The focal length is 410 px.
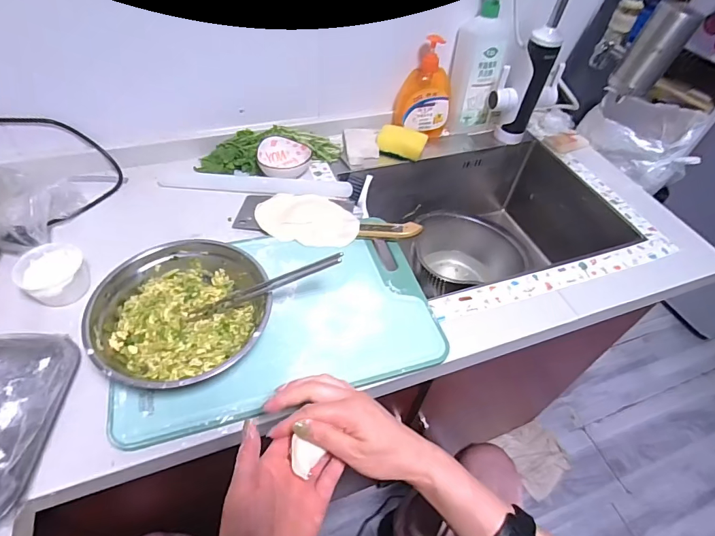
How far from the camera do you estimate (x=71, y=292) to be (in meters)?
0.544

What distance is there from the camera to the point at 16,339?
0.473 meters

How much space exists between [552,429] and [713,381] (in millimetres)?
631

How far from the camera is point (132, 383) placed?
0.427m

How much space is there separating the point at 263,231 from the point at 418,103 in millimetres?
390

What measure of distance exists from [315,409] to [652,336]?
1556 mm

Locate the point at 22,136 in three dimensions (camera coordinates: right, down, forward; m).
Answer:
(-0.527, -0.207, 0.649)

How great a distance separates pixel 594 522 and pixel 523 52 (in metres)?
1.177

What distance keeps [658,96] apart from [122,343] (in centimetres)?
170.2

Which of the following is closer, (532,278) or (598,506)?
(532,278)

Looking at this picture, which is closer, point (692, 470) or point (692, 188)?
point (692, 470)

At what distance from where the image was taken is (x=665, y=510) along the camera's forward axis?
1.129 meters

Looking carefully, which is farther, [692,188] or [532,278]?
[692,188]

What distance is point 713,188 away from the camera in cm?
134.6

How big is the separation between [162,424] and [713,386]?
1.685 meters

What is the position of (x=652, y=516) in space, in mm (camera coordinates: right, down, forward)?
(799, 675, 1121)

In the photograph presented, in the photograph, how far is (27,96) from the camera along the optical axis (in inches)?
29.63

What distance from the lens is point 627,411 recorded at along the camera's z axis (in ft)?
4.253

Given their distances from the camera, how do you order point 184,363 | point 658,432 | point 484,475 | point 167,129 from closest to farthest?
point 184,363, point 484,475, point 167,129, point 658,432

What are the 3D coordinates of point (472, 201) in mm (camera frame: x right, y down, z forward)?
(273, -157, 980)

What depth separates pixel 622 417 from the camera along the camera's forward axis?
50.47 inches

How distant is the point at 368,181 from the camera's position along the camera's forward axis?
72.9cm

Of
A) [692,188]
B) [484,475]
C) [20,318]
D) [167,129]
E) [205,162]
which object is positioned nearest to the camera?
[20,318]
